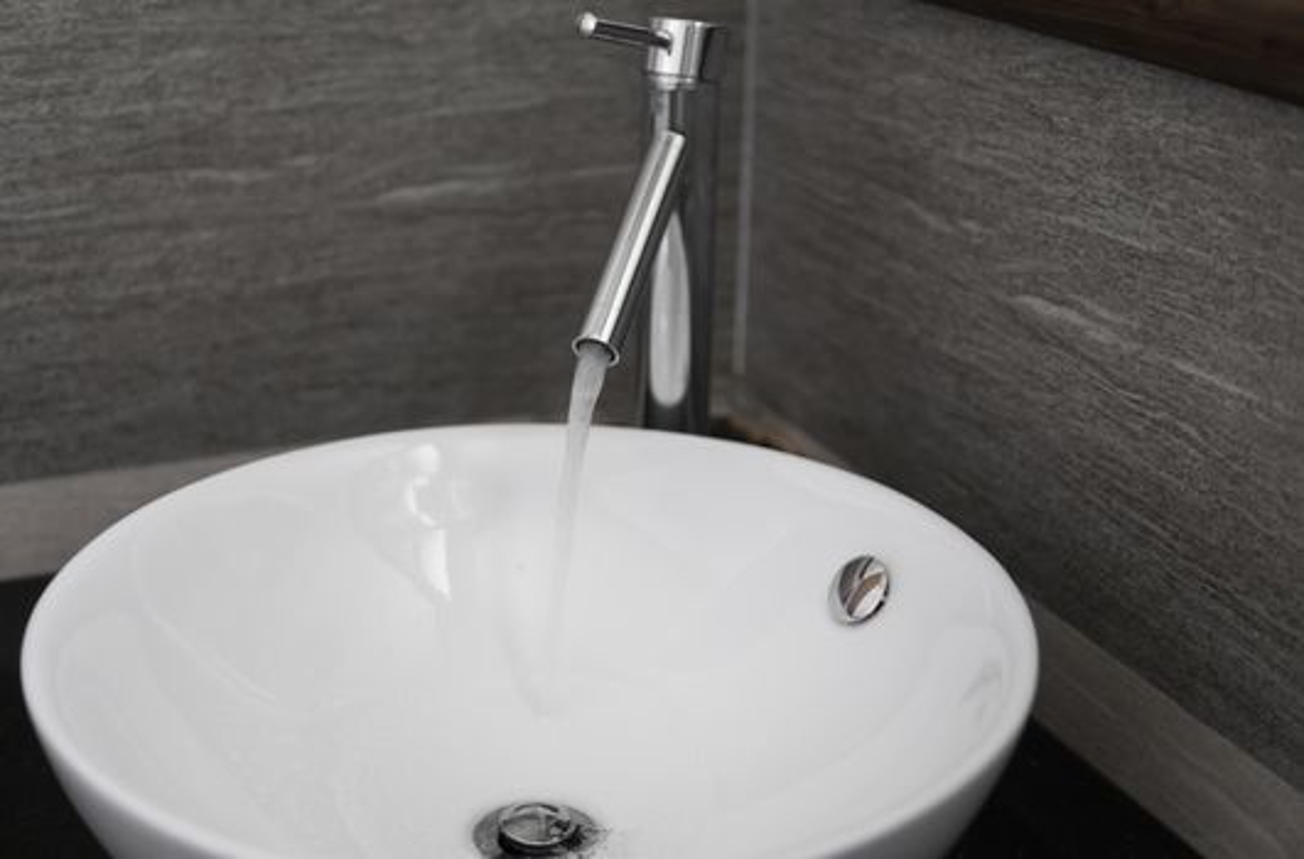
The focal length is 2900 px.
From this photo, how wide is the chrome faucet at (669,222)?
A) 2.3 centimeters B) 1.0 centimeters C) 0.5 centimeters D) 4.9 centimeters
D

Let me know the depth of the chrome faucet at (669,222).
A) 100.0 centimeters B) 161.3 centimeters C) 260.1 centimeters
B

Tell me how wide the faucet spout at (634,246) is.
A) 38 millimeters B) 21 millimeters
B

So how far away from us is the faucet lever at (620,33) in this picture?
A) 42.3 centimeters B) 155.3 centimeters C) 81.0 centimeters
B

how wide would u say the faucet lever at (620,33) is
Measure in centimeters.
1.1 centimeters

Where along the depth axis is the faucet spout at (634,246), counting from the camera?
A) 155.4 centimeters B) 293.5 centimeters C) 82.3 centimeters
A

